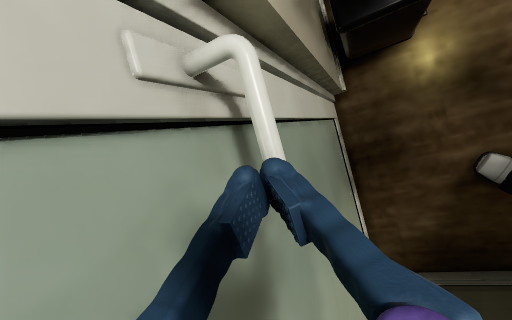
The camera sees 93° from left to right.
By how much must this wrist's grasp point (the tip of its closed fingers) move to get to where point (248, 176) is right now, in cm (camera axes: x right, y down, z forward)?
(-0.8, -0.4, -1.6)

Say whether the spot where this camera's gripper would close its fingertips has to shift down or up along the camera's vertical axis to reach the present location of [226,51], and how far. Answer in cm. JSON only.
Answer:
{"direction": "up", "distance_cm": 8.6}

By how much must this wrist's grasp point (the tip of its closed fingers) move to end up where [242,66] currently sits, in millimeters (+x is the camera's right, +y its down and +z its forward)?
(-14, -74, 25)

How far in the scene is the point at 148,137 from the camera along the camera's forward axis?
0.521 feet

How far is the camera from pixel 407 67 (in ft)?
3.429

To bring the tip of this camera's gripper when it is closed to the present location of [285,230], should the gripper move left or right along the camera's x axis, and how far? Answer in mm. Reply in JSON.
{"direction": "right", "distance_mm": 35}

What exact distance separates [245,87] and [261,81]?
11mm

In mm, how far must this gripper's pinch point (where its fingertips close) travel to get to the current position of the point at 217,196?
86

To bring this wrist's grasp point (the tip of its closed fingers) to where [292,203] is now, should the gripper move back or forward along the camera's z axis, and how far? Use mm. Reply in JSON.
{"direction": "back", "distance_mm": 41}

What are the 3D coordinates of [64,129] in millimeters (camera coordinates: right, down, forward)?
(-88, -14, 112)

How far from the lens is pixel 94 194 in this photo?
0.121 meters

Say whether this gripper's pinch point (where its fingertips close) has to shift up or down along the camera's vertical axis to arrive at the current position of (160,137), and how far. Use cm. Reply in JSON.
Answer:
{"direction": "up", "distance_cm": 2.8}

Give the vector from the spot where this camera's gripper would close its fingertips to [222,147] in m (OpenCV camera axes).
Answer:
(-0.037, -0.025, 0.099)

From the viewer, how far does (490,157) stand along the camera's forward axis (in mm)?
944

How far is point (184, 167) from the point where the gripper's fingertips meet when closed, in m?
0.075

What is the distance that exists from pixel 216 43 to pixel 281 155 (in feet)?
0.288

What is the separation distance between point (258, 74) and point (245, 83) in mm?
10

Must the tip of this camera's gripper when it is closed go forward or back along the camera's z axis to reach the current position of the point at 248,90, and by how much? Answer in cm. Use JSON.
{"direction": "forward", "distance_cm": 2.5}

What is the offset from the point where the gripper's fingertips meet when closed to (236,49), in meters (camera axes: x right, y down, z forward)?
(-0.018, -0.085, 0.024)

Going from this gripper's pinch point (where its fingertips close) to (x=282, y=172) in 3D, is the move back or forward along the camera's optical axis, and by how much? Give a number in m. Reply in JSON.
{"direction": "back", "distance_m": 0.020}
